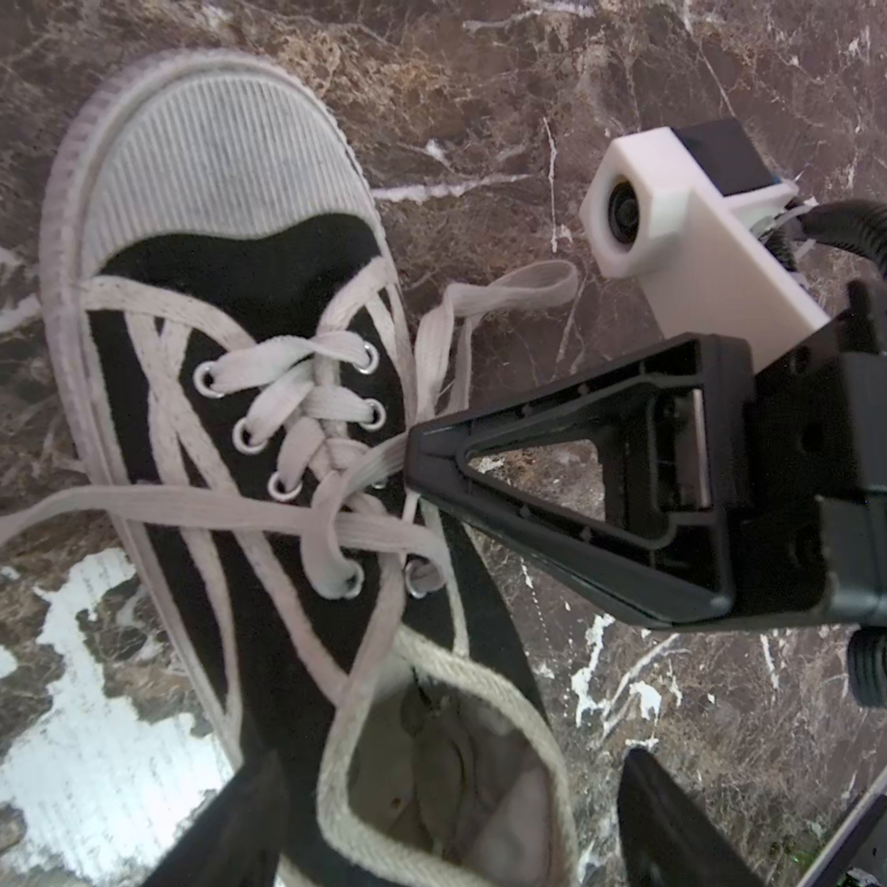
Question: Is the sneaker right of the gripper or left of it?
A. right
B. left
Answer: B

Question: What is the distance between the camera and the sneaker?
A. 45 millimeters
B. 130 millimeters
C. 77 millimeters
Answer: B

